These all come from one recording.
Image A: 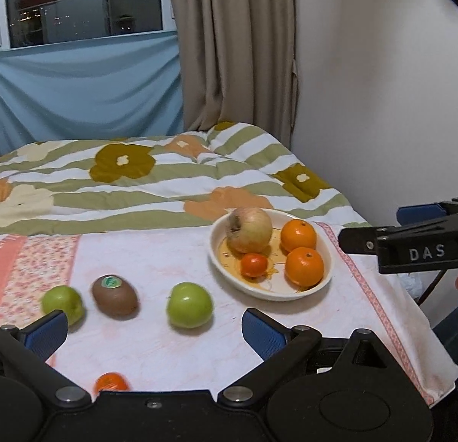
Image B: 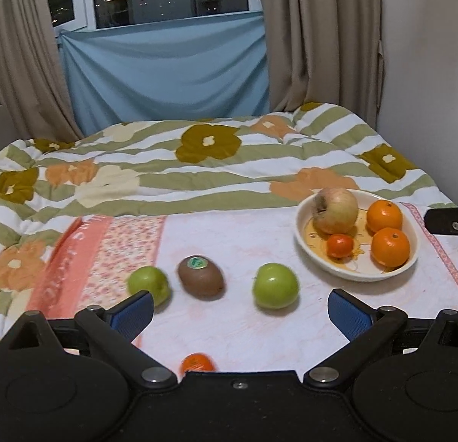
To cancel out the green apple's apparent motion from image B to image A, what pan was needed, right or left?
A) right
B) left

B)

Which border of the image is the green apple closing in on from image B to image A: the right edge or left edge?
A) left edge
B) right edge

A)

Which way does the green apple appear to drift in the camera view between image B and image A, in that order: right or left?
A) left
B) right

A)

